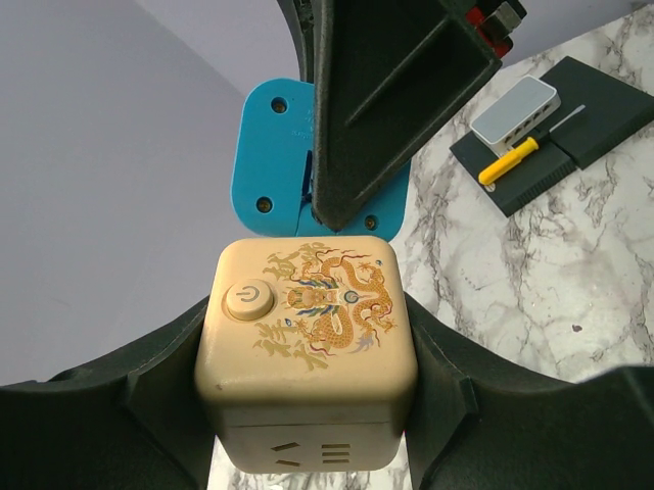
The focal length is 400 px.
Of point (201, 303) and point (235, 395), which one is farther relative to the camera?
point (201, 303)

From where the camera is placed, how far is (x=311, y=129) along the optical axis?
0.474 ft

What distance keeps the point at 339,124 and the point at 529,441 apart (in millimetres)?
112

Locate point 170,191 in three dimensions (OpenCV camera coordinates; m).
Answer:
(-0.291, -0.106, 0.725)

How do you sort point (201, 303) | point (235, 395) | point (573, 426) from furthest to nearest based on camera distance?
point (201, 303) > point (235, 395) > point (573, 426)

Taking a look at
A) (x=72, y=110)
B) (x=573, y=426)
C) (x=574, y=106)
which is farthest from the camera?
(x=72, y=110)

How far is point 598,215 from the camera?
1.496ft

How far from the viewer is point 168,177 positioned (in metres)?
0.73

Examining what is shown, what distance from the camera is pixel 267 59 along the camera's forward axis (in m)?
0.79

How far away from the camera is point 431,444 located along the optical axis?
3.63 inches

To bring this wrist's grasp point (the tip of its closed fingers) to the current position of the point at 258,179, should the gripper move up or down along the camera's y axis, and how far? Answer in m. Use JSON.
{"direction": "up", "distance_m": 0.044}

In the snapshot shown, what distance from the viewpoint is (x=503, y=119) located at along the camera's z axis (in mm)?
551

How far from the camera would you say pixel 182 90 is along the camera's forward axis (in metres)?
0.77

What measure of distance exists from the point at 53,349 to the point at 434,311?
53.4 cm

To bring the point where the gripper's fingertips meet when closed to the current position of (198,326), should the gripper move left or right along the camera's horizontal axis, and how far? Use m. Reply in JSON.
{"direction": "left", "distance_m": 0.029}

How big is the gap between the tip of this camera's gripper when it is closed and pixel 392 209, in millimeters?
46

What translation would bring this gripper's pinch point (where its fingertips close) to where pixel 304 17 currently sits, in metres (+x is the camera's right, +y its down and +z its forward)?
(-0.004, -0.113, 0.011)

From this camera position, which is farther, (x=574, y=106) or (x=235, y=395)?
(x=574, y=106)

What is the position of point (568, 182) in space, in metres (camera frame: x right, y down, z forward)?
(0.299, -0.085, 0.498)

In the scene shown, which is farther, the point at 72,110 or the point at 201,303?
the point at 72,110

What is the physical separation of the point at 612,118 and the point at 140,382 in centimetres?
57.4

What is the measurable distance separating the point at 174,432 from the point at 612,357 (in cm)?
43.3

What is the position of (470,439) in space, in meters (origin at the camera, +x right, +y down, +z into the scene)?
(0.024, 0.032, 0.068)

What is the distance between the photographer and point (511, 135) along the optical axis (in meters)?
0.54

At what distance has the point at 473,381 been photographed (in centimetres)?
6.9

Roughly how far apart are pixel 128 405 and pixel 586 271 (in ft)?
1.59

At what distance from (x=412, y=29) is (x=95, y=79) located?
694 millimetres
